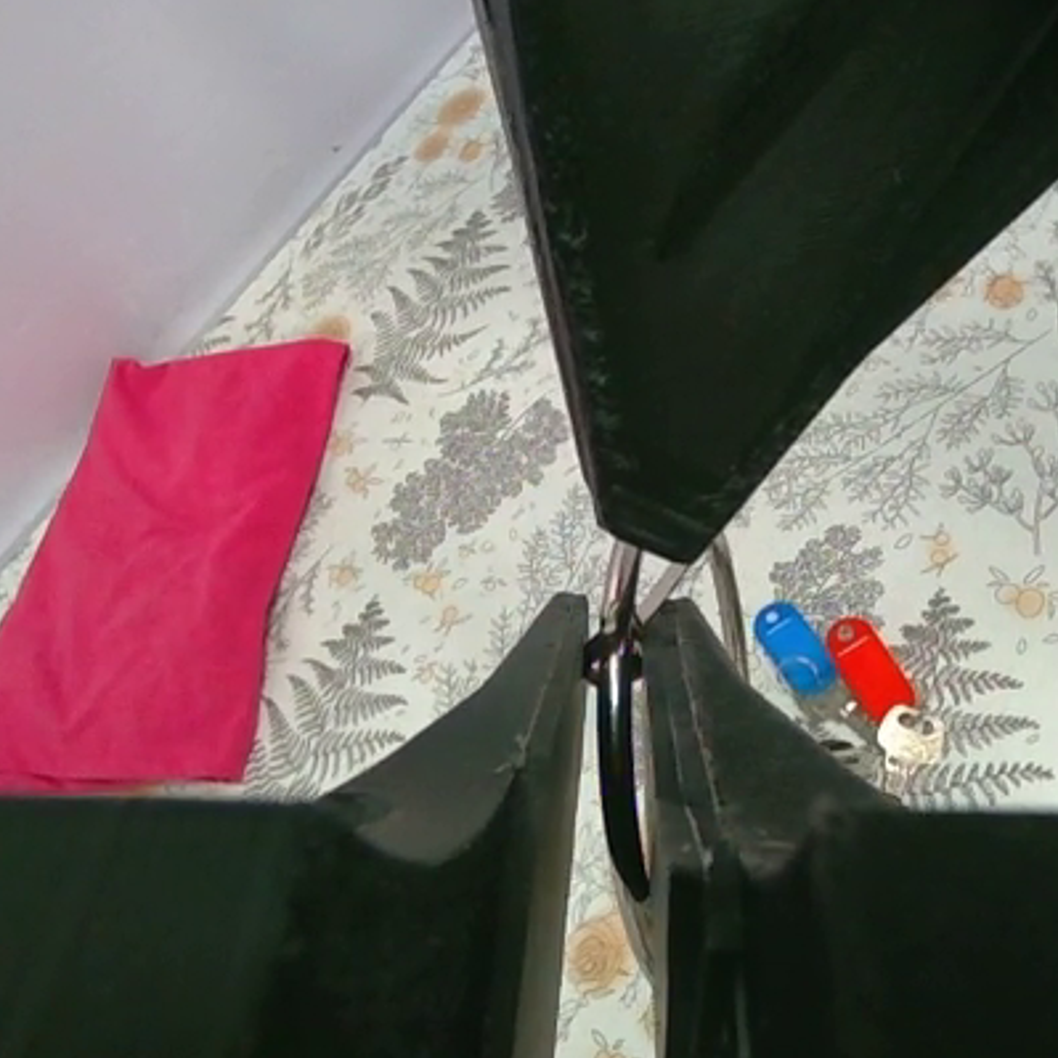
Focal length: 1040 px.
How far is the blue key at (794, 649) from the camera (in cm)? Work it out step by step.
True span ~ 4.7 cm
Opposite edges: (767, 605), (820, 690)
Span in pixels = sqrt((820 - 767)**2 + (690 - 605)**2) = 100 px
Depth = focal length * true span / span in pixels = 1040 * 4.7 / 100 = 48.9 cm
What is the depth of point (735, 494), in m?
0.112
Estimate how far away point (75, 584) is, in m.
0.638
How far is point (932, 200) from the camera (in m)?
0.099
